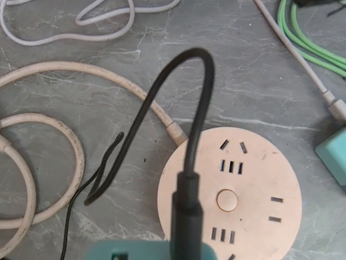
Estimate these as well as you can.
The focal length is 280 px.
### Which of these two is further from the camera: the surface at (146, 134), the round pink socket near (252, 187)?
surface at (146, 134)

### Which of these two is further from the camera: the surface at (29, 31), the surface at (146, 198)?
surface at (29, 31)

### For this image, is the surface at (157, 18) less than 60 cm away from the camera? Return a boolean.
True

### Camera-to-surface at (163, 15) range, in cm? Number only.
26.5

